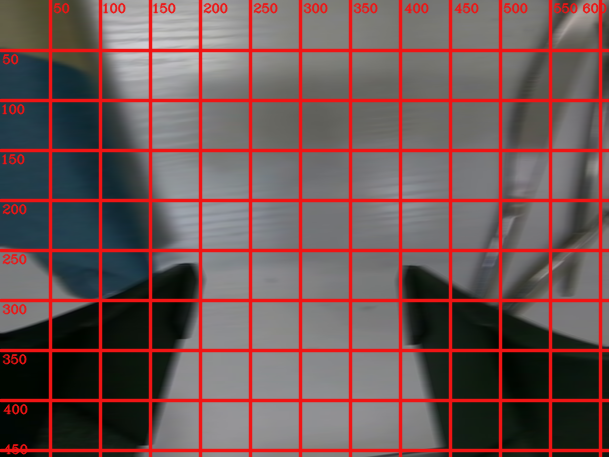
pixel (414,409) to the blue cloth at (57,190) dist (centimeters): 27.8
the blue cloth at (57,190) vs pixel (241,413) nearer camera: blue cloth at (57,190)
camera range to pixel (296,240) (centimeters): 20.3
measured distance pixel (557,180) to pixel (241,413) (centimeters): 25.8
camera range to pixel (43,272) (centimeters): 20.2
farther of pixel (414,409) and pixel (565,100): pixel (414,409)
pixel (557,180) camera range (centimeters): 20.3
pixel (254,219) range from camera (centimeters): 19.5
